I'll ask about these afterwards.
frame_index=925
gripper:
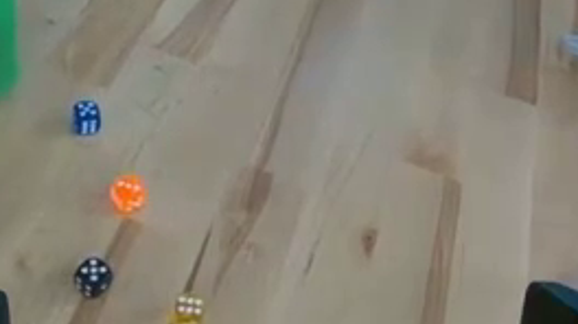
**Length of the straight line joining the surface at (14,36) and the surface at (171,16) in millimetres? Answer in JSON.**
{"estimate_mm": 137}

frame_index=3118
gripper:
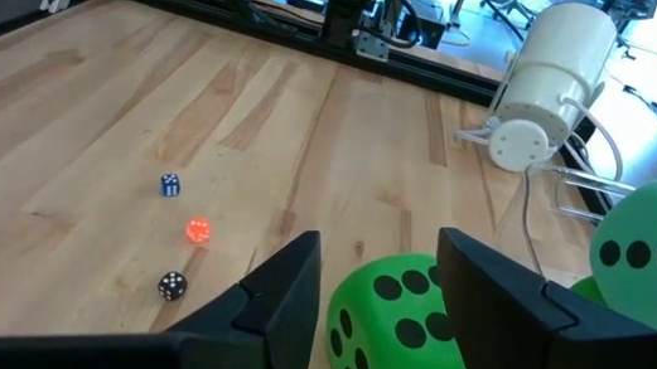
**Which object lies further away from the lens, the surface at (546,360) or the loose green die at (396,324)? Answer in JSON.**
{"estimate": "loose green die at (396,324)"}

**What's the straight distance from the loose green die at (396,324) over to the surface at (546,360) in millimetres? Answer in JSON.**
{"estimate_mm": 161}

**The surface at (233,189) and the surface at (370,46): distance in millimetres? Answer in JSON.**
{"estimate_mm": 378}

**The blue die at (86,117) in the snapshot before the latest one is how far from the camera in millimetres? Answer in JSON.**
{"estimate_mm": 386}

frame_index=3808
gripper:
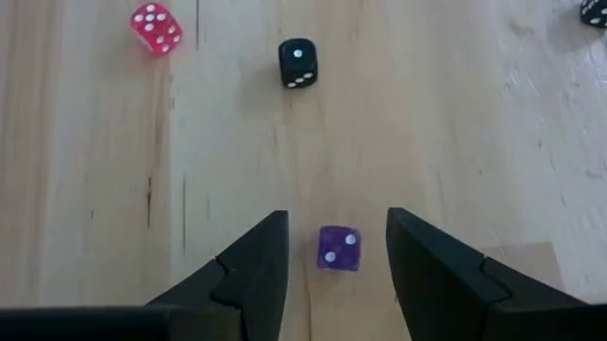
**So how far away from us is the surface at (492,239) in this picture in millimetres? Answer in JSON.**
{"estimate_mm": 132}

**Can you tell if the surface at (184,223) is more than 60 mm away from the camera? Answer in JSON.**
{"estimate": true}

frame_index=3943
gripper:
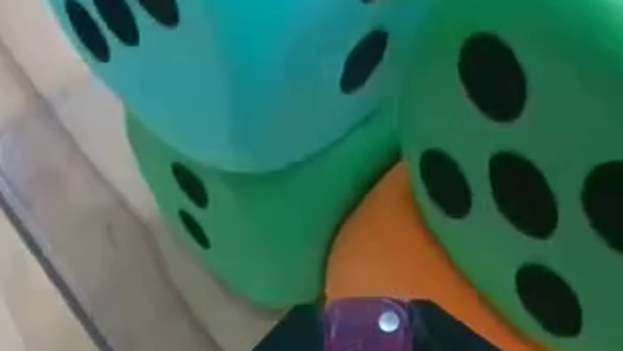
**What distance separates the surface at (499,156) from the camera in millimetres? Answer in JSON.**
{"estimate_mm": 126}

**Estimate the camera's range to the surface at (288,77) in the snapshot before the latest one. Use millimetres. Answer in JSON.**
{"estimate_mm": 141}

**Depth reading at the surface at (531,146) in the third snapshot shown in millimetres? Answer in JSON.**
{"estimate_mm": 142}

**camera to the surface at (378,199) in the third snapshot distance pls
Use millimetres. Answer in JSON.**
{"estimate_mm": 136}

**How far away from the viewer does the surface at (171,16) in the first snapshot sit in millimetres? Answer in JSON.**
{"estimate_mm": 476}

